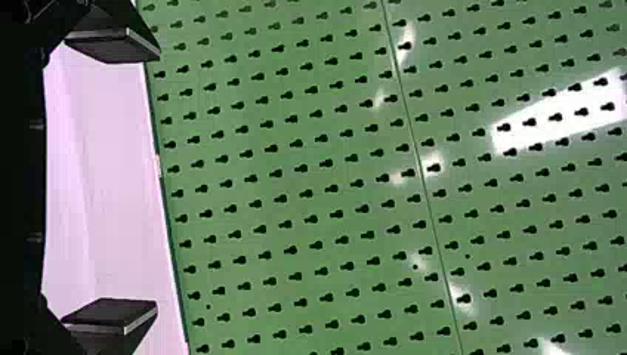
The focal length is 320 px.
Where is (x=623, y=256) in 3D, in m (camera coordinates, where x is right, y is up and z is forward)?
(0.579, -0.143, 0.591)

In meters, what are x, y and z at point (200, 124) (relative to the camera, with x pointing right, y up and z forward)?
(-0.227, 0.111, 0.644)

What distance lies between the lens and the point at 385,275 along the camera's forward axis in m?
0.606

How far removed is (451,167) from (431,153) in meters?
0.049

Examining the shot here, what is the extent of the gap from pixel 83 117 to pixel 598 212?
35.31 inches

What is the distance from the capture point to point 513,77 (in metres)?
0.652

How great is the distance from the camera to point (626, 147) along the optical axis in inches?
23.89

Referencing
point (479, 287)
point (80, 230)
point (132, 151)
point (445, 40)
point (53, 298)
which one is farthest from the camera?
point (445, 40)

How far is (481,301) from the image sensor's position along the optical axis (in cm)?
59.5

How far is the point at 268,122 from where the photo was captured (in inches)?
25.32

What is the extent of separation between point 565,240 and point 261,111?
25.01 inches

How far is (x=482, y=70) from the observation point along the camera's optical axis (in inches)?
24.84

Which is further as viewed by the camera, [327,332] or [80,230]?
[327,332]

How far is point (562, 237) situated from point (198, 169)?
0.713m

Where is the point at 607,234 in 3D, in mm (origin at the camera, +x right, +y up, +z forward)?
(554, -103, 595)

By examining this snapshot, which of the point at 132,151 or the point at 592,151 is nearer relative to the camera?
the point at 132,151

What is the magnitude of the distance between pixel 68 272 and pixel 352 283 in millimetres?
442

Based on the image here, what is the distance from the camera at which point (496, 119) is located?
622 millimetres

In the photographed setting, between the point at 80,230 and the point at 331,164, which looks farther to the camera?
the point at 331,164

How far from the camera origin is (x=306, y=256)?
615 millimetres

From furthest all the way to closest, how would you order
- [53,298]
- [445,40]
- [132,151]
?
[445,40] → [132,151] → [53,298]

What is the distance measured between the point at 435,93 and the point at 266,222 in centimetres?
41.8

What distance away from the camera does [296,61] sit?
64.7 centimetres
